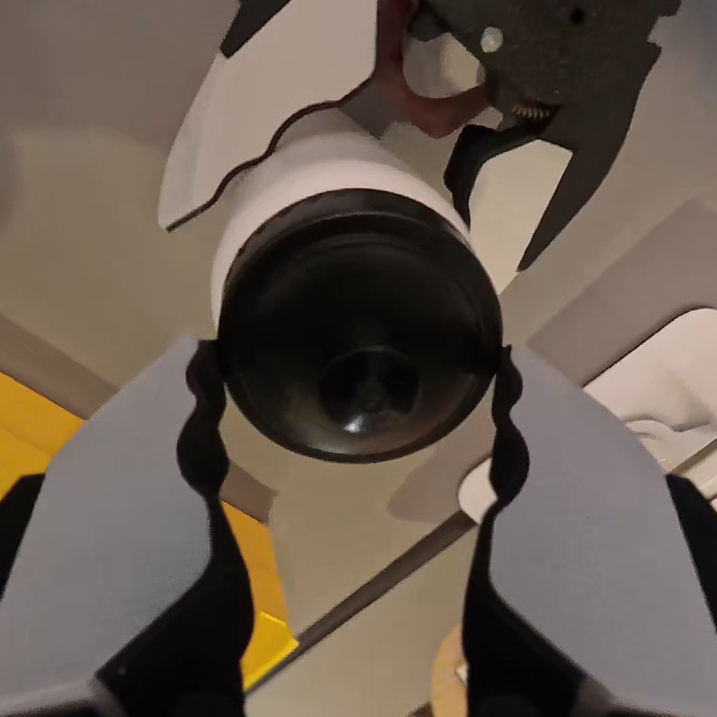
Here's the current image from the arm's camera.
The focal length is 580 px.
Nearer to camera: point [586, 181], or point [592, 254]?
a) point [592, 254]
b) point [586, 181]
b)
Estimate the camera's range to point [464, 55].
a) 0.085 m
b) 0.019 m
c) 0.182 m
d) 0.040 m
c)
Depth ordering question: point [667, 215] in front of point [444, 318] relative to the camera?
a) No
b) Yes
a)
